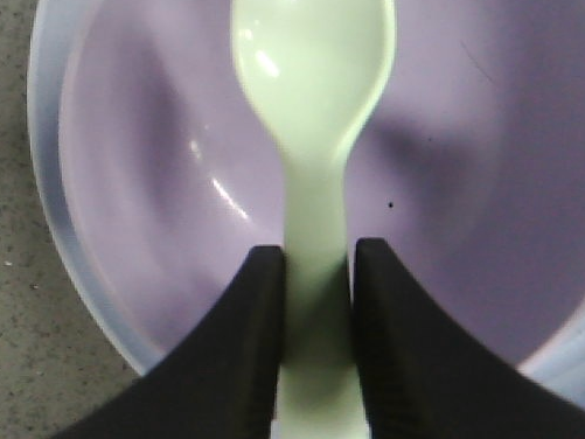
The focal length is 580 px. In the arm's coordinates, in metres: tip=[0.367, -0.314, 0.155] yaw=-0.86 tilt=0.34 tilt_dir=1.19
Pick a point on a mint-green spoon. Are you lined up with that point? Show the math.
Mint-green spoon: pixel (313, 14)
Going straight down, the gripper lands at: (320, 279)
Offset right in the picture: about -0.003 m
Offset up in the picture: about 0.055 m
Picture right, in the arm's axes = (cos(yaw), sin(yaw)) = (cos(-0.86), sin(-0.86)) = (0.652, -0.758)
Picture up, in the arm's axes = (-sin(yaw), cos(yaw)) = (0.758, 0.652)
Move = offset right * picture right + offset up * picture up = -0.003 * (0.652, -0.758) + 0.055 * (0.758, 0.652) = (0.040, 0.038) m
Target = tip + move = (0.367, -0.314) + (0.040, 0.038) = (0.407, -0.276) m
Length of the move = sqrt(0.040^2 + 0.038^2) = 0.055 m
Lined up (within 0.02 m)? 0.055 >= 0.02, so no
